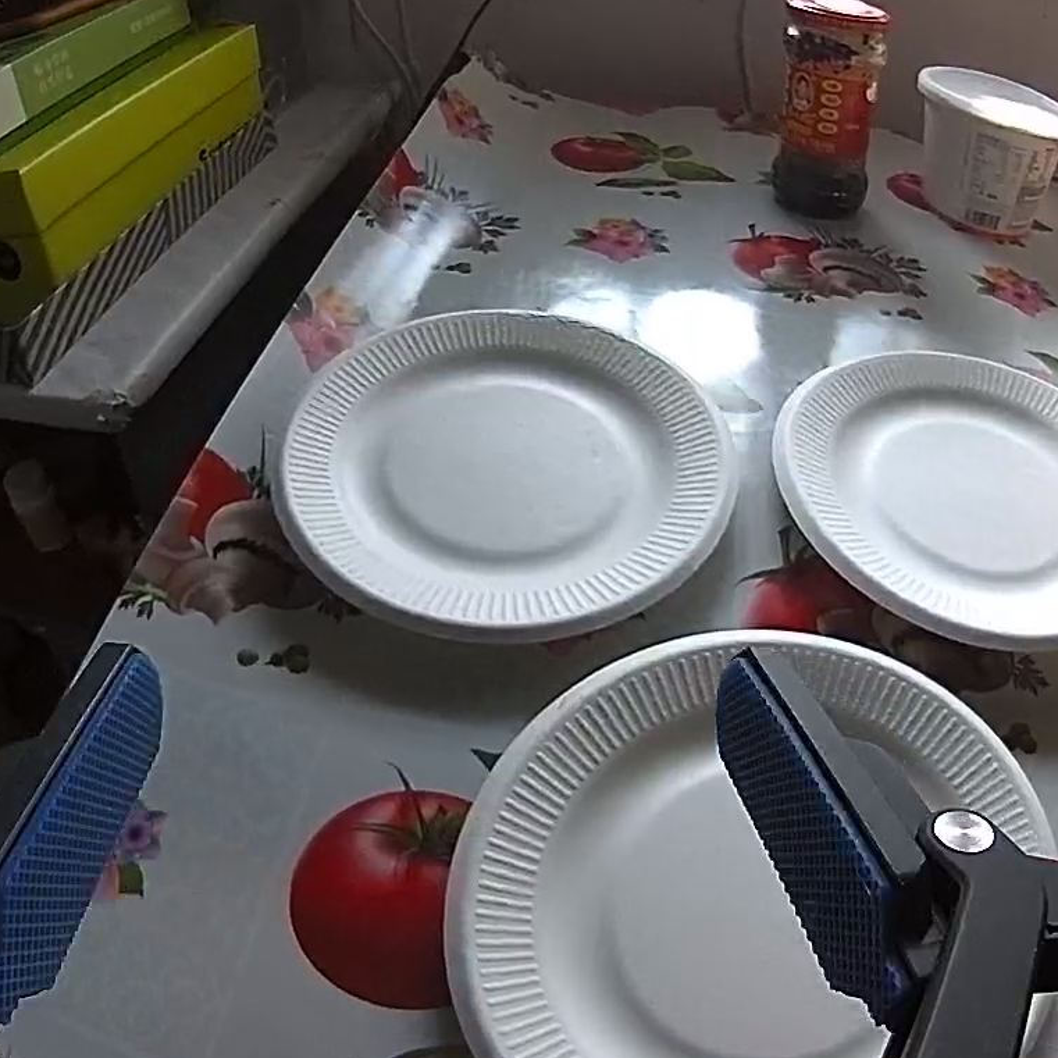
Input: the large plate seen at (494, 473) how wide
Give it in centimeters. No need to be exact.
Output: 17 cm wide.
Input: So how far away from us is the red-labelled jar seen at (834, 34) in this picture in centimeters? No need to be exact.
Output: Around 42 cm.
